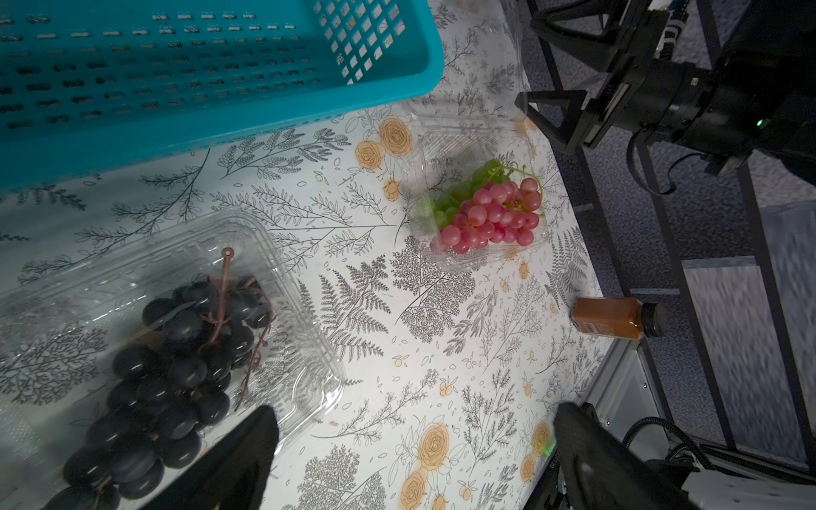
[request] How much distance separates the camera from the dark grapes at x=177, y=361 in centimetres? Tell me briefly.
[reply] The dark grapes at x=177, y=361 sits 16 cm from the camera.
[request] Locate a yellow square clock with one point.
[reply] This image doesn't seem to have a yellow square clock in it.
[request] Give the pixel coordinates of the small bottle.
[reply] x=613, y=318
